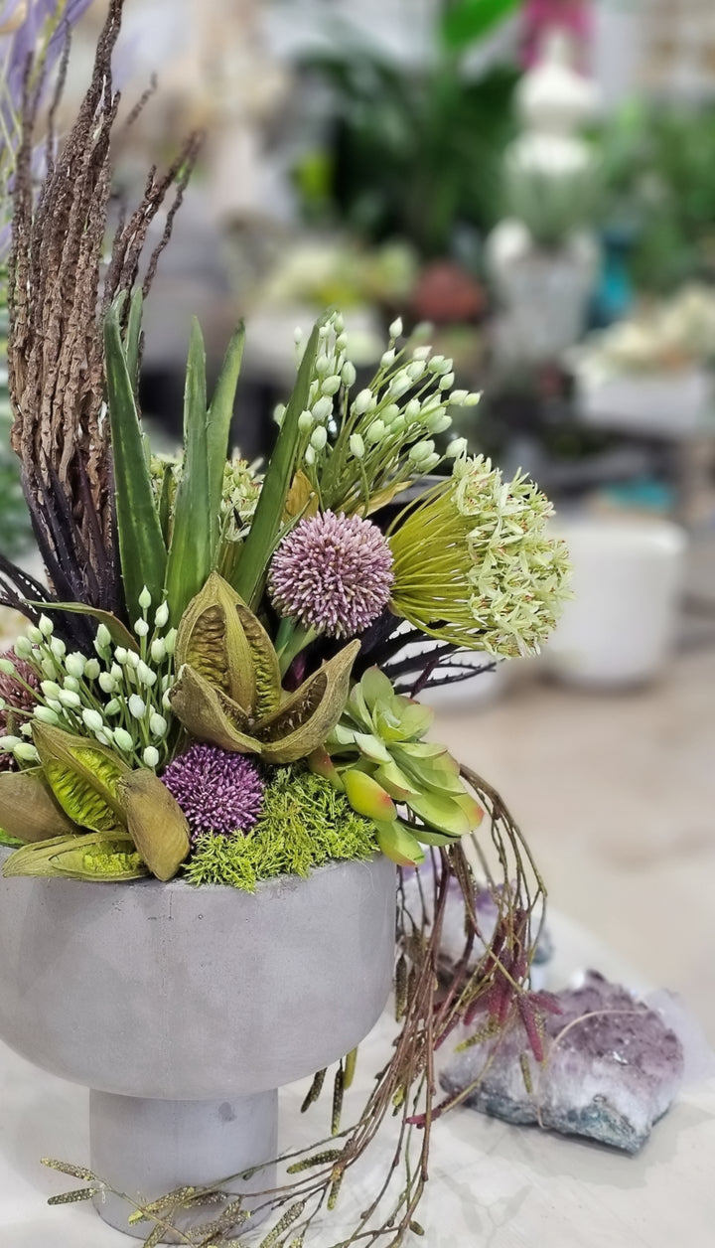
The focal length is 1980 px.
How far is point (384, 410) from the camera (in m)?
1.089
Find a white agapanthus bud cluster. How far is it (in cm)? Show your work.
Location: (375, 418)
Endpoints: (316, 491), (431, 349)
Size in pixels = sqrt((431 - 316)^2 + (491 - 349)^2) = 183 px
Actual size: about 10.2 cm
Distance from the camera = focal length * actual size / size in pixels = 1980 * 10.2 / 183 = 110.4 cm
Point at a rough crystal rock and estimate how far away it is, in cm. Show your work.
Location: (580, 1068)
Endpoints: (441, 1081), (682, 1061)
Size in pixels = sqrt((682 - 441)^2 + (1081 - 1061)^2) = 242 px
Actual size: about 15.4 cm
Distance from the camera = focal length * actual size / size in pixels = 1980 * 15.4 / 242 = 126.0 cm
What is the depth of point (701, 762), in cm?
361.3
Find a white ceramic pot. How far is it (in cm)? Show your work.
Location: (618, 600)
Endpoints: (597, 686), (638, 517)
Size in pixels = sqrt((638 - 597)^2 + (686 - 517)^2) = 174 px
Actual size: about 35.0 cm
Distance from the camera = focal length * actual size / size in pixels = 1980 * 35.0 / 174 = 398.3 cm
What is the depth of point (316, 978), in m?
1.067
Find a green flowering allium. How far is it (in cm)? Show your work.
Location: (481, 563)
Endpoints: (456, 461), (518, 653)
Size in pixels = sqrt((518 - 456)^2 + (653 - 461)^2) = 202 px
Actual size: about 10.9 cm
Distance from the camera = focal length * actual size / size in pixels = 1980 * 10.9 / 202 = 106.8 cm
